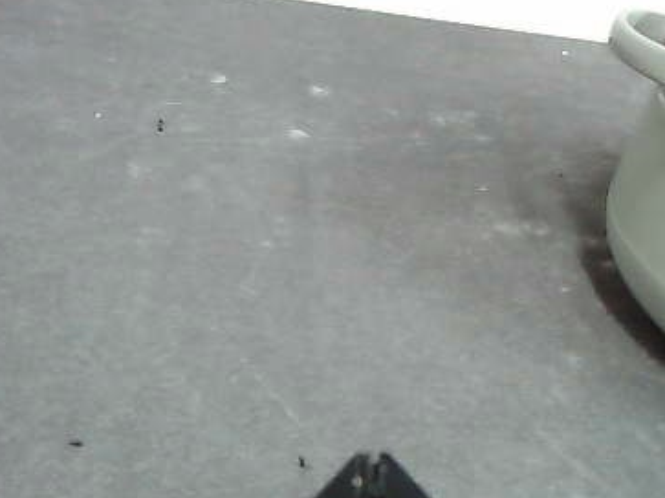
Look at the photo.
**What is the distance between the camera and the point at column 281, row 96?**
53.6cm.

**Taking depth into account, what's the distance between the point at column 77, row 240 and the point at column 261, row 171?**
11.5cm.

**Am I right that the point at column 261, row 171 is closer to the camera than the point at column 77, row 240, or not?**
No.

**How far off is the point at column 350, row 359 from whoever took this picture?**
32.0cm.

**The point at column 515, row 103 vs the point at column 6, row 361: how much deeper into the scene is the first?**
29.7cm.

**Please give distance of the point at column 515, row 103 from the point at column 281, row 96.**
16.9cm.

